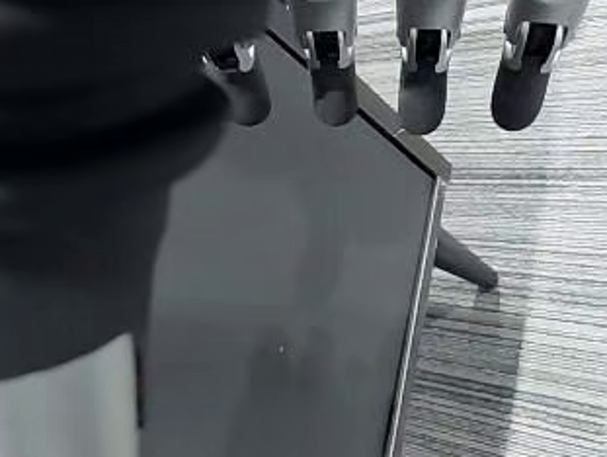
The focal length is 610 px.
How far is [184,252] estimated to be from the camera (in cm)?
27.5

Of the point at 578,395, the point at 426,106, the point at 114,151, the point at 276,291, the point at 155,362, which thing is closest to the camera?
the point at 114,151

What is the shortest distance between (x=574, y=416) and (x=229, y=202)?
44.7 centimetres

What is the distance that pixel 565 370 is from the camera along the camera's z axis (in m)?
0.583

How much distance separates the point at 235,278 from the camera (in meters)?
0.299

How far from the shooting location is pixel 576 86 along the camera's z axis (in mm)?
666

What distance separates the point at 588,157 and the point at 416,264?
0.314 meters

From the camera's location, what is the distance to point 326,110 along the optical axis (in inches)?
7.38

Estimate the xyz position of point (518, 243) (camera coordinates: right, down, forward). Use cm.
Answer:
(23.5, 1.6, 65.1)

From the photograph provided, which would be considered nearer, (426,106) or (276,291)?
(426,106)

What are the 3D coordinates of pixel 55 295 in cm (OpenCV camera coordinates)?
(-2.8, 0.8, 7.3)

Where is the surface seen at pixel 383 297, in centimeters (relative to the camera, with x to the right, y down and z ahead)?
(5.3, 4.6, 40.3)

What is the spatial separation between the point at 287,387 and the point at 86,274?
269 millimetres

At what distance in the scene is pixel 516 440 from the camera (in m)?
0.591

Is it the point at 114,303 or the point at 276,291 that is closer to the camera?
the point at 114,303

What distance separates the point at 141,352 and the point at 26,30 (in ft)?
0.157

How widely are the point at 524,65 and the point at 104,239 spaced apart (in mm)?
113

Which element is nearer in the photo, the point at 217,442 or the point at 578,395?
the point at 217,442

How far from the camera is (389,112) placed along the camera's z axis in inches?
15.71

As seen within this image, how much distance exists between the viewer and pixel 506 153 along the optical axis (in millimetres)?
693

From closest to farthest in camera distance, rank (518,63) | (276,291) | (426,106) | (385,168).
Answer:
(518,63)
(426,106)
(276,291)
(385,168)

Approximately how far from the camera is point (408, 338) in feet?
1.427
